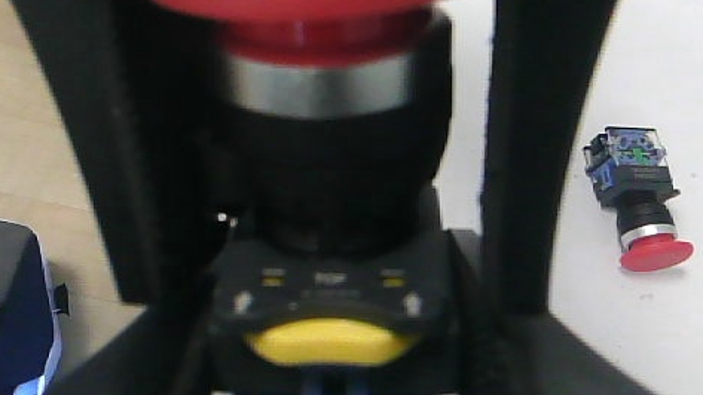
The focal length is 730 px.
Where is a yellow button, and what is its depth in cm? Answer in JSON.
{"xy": [309, 342], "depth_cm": 8.3}
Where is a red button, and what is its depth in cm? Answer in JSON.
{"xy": [653, 253], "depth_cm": 38.5}
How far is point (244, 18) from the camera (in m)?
0.07
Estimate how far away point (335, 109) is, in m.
0.08
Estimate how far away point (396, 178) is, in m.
0.09
